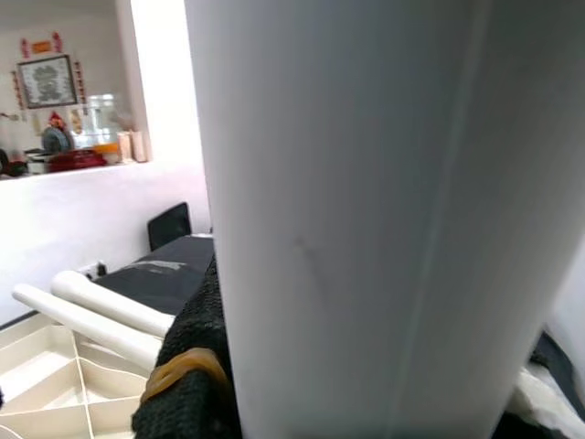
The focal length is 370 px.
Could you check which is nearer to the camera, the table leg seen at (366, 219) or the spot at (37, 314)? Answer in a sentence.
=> The nearer to the camera, of the table leg seen at (366, 219) and the spot at (37, 314), is the table leg seen at (366, 219).
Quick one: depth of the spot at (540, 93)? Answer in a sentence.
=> Seen from the camera, the spot at (540, 93) lies at a depth of 4.4 centimetres.
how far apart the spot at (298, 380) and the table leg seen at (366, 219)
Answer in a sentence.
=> A string stretched from the spot at (298, 380) to the table leg seen at (366, 219) would measure 3.2 centimetres.
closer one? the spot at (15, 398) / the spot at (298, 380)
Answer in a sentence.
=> Between the spot at (15, 398) and the spot at (298, 380), the lens is nearest to the spot at (298, 380).
